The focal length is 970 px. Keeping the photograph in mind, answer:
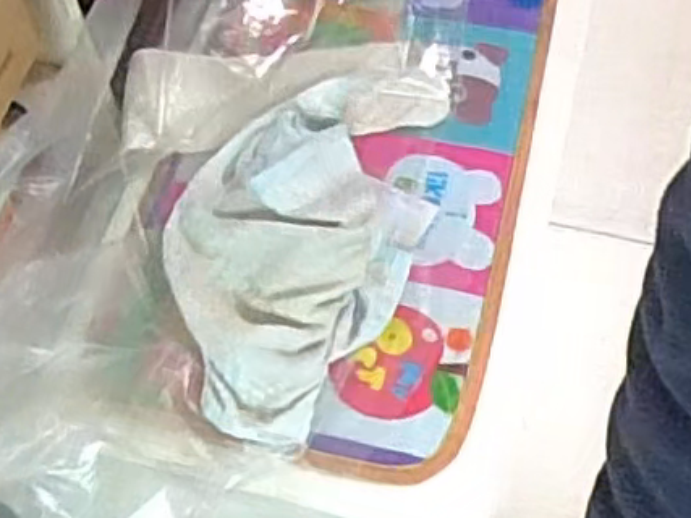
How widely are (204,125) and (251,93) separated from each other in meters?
0.063

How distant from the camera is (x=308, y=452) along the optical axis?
3.052 feet

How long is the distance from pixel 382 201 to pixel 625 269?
0.401 m

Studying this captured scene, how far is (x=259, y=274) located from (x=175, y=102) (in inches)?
8.84

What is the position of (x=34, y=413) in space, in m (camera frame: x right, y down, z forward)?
(-0.300, 0.149, 0.944)

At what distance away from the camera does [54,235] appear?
0.998 metres

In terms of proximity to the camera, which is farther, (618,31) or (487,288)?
(618,31)

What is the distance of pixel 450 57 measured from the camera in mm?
1143

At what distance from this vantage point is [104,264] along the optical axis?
101.7 cm

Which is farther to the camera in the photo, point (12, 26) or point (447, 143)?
point (447, 143)

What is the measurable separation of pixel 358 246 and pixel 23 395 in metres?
0.359

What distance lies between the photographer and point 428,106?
1116 mm

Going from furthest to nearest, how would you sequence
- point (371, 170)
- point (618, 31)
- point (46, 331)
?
point (618, 31), point (371, 170), point (46, 331)

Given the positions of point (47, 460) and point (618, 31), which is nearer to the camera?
point (47, 460)

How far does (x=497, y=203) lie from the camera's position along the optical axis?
1062mm

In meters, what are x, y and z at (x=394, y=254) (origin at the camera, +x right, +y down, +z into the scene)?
(0.051, -0.004, 1.027)

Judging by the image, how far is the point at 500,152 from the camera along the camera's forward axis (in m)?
1.093

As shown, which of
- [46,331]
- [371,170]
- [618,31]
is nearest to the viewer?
[46,331]

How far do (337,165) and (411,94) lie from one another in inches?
5.64

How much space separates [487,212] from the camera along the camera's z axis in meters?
1.057

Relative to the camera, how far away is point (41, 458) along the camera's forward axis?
873mm

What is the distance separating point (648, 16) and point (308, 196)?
2.453 feet

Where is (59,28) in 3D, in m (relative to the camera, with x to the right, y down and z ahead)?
(-0.292, -0.235, 0.997)
